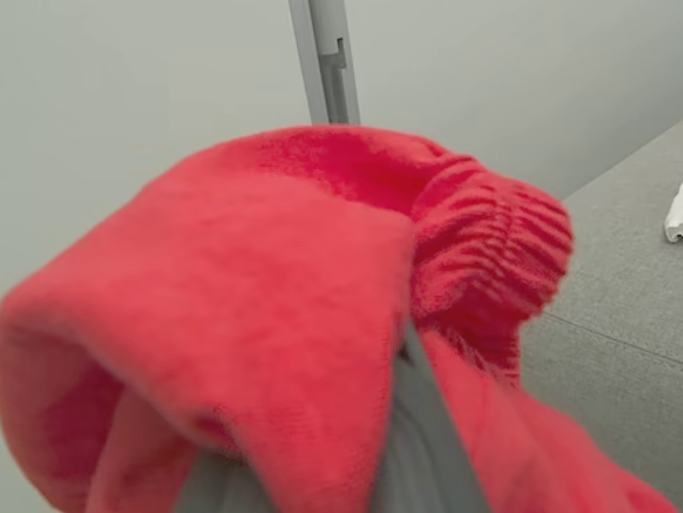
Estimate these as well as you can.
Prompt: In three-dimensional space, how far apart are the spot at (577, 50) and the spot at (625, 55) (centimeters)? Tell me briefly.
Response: The estimated distance from the spot at (625, 55) to the spot at (577, 50) is 16 centimeters.

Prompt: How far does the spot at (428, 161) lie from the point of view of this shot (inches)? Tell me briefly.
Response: From the lens, the spot at (428, 161) is about 4 inches away.

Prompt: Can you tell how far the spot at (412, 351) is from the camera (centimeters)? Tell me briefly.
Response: The spot at (412, 351) appears at a camera distance of 8 centimeters.

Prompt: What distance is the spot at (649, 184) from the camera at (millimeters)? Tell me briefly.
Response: The spot at (649, 184) lies at roughly 614 millimeters from the camera.

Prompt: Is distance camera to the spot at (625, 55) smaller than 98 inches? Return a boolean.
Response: True

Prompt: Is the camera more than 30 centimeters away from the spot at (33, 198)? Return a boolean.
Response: True

